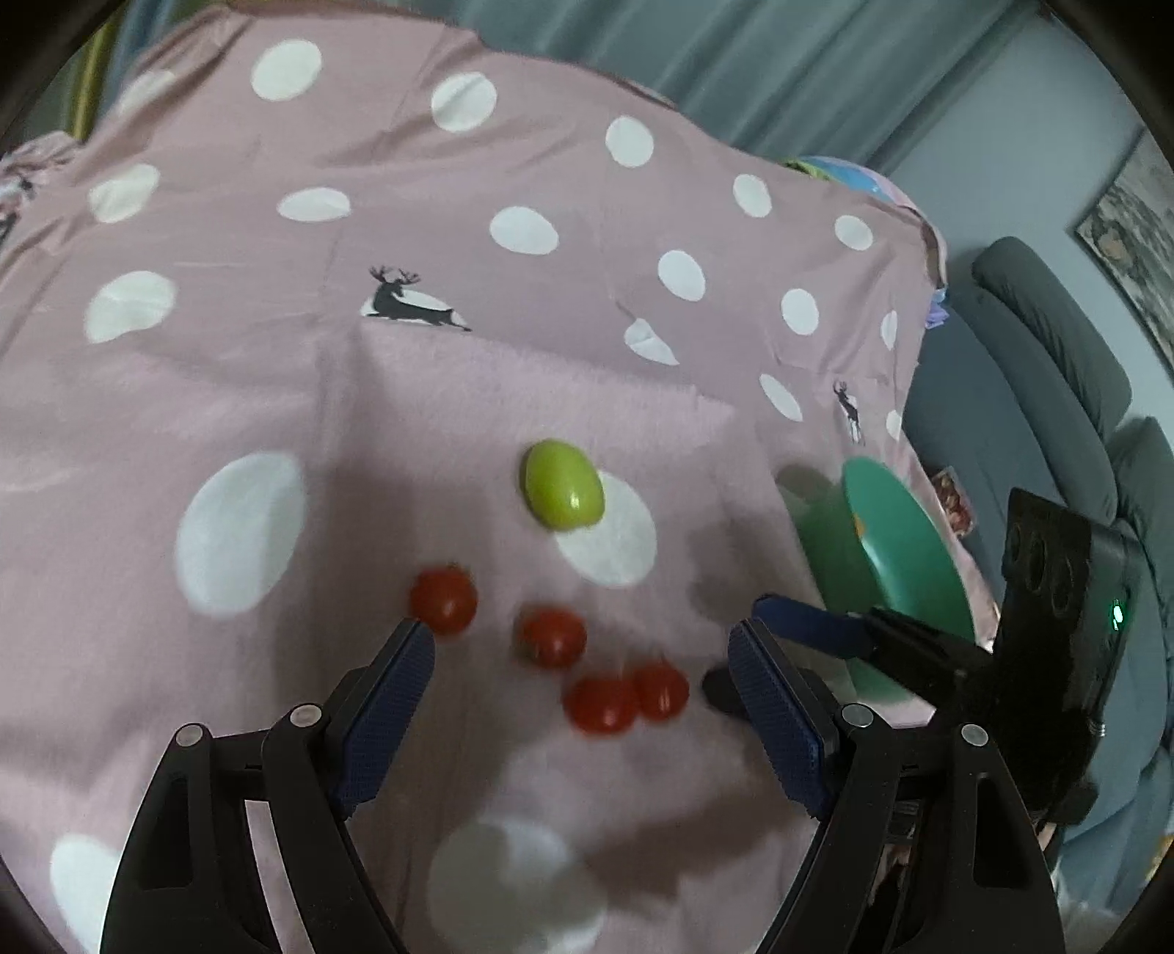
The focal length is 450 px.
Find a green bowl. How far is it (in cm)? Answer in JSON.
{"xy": [874, 521], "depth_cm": 36.1}
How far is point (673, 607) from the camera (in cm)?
24.0
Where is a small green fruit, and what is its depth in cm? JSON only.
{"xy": [560, 481], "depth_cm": 21.4}
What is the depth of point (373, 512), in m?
0.18
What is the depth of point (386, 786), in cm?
12.9
